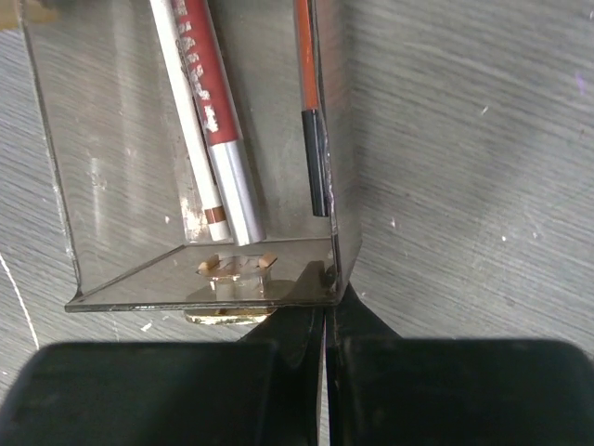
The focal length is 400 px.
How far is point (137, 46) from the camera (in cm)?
16.7
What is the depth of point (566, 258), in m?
0.159
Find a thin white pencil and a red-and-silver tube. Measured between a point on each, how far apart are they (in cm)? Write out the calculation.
Thin white pencil: at (187, 107), depth ~ 15.9 cm
Red-and-silver tube: at (223, 155), depth ~ 15.9 cm
Difference across the image ~ 2.4 cm
Depth difference = 15.9 - 15.9 = 0.0 cm
Total distance = sqrt(difference across the image**2 + depth difference**2) = sqrt(2.4**2 + 0.0**2) = 2.4 cm
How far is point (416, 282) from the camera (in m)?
0.172
